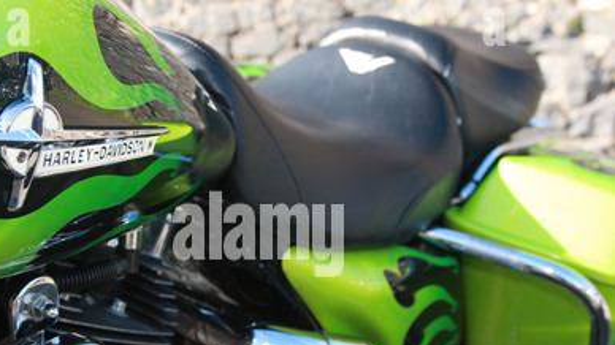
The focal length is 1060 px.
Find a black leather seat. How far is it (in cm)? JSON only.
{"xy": [370, 119], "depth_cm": 130.7}
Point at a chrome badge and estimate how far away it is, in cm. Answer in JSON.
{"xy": [51, 143], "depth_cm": 92.1}
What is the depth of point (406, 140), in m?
1.304
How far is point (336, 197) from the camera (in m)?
1.237
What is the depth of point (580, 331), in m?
1.329
